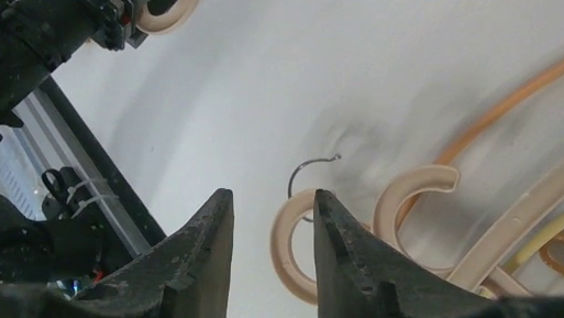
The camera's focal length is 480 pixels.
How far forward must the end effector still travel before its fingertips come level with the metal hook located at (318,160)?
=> Roughly 14.3 centimetres.
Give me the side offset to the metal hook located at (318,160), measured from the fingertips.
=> Roughly 3.3 centimetres right.
